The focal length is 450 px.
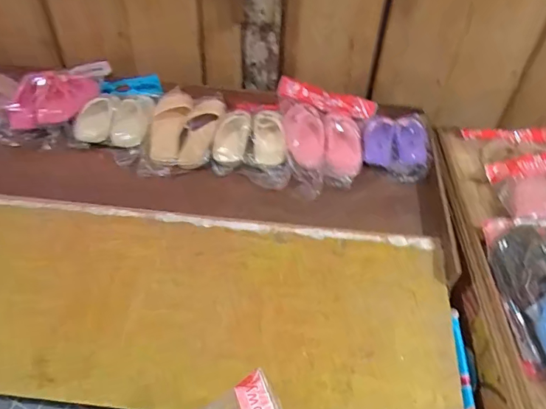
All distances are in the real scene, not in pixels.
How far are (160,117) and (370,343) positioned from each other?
713 mm

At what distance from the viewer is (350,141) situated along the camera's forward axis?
44.62 inches

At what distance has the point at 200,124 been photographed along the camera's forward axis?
1.087m

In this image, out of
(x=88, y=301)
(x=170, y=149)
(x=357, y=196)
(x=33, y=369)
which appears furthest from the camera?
(x=170, y=149)

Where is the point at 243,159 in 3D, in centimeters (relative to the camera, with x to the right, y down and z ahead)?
(-6.9, -10.5, 103.5)

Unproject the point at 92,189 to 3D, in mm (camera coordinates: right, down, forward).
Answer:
(-410, -36, 1016)

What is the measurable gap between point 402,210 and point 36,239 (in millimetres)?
781

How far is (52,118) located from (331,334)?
0.777 meters

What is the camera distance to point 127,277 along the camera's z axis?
2.783 feet

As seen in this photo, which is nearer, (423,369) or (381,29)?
(423,369)

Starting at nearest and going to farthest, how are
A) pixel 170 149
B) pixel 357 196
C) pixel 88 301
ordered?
pixel 88 301, pixel 357 196, pixel 170 149

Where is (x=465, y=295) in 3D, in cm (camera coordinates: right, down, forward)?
(38.1, 18.0, 89.1)

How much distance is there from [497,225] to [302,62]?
64.3cm

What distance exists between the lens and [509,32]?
1.106m

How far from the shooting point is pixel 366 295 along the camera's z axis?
0.860 metres

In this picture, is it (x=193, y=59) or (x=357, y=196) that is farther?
(x=193, y=59)

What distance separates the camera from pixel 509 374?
751 mm

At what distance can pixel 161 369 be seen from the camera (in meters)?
0.761

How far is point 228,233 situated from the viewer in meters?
0.930

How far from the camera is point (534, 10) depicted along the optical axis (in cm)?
106.9

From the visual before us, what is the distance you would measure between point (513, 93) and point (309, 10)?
1.992 ft

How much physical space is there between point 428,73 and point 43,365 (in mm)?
1113
